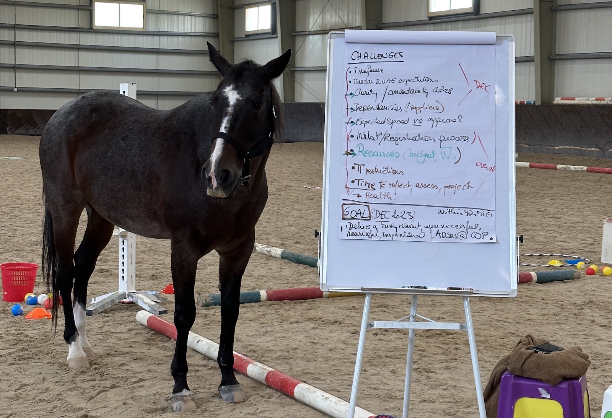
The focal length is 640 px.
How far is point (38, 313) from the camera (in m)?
4.30
